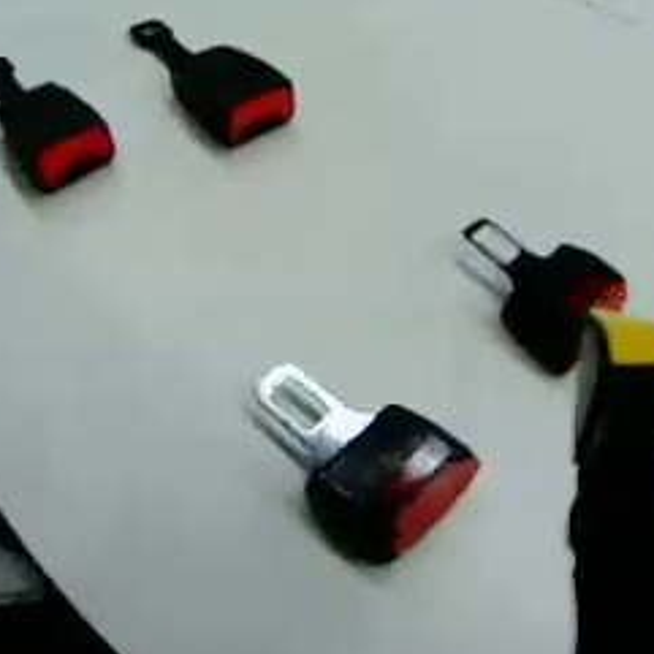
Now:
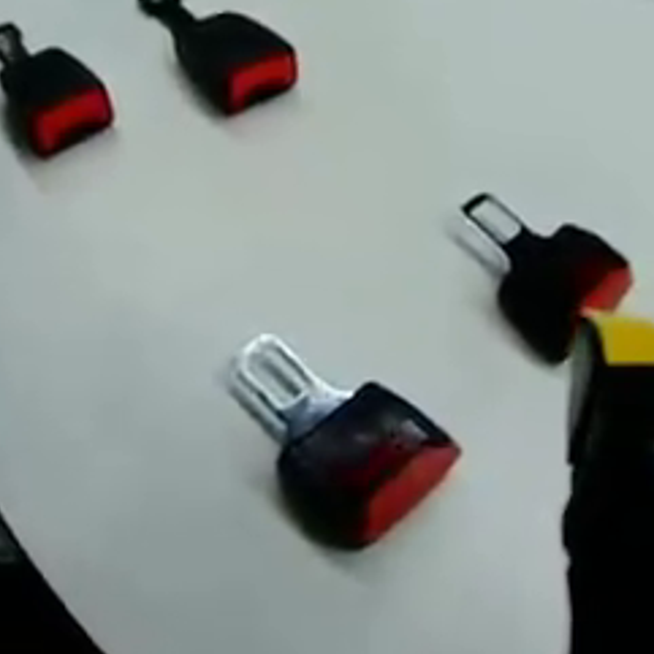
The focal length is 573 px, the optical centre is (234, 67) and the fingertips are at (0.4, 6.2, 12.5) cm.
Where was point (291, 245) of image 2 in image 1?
[300, 276]
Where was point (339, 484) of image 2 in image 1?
[367, 502]
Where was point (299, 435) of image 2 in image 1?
[326, 459]
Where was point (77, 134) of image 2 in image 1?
[79, 169]
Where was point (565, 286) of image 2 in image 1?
[566, 303]
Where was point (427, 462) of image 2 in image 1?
[450, 476]
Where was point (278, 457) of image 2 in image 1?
[305, 481]
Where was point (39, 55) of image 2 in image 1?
[34, 90]
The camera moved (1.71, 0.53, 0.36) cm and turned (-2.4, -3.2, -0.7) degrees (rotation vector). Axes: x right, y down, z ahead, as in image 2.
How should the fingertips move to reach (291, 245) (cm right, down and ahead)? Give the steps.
Match in image 1: (300, 276)
Lens distortion: small
Without the rotation = (300, 276) rotated by (2.4, 3.2, 0.7) degrees = (329, 252)
Disparity in x = 329 − 291 = 38 px
Pixels from centre = 329 − 234 = 95 px
Depth = (focal length × move right − pixels from centre × move ahead) / disparity = (573 × 1.71 − 95 × 0.36) / 38 = (979.83 − 34.2) / 38 = 945.63 / 38 = 24.9 cm
Right of the camera ≈ 2.6 cm
Down from the camera ≈ 8.0 cm
Offset = (right, down, depth) − fingertips = (2.6, 8.0, 24.9) − (0.4, 6.2, 12.5) = (2.2, 1.8, 12.4) cm
Between the fingers? no
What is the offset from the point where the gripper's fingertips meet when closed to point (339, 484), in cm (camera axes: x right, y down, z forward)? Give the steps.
Match in image 1: (367, 502)
Lens distortion: too large to triangulate
Estimated depth ≈ 14.1 cm
Right of the camera ≈ 3.2 cm
Down from the camera ≈ 13.0 cm
Offset = (right, down, depth) − fingertips = (3.2, 13.0, 14.1) − (0.4, 6.2, 12.5) = (2.8, 6.8, 1.6) cm
Between the fingers? no
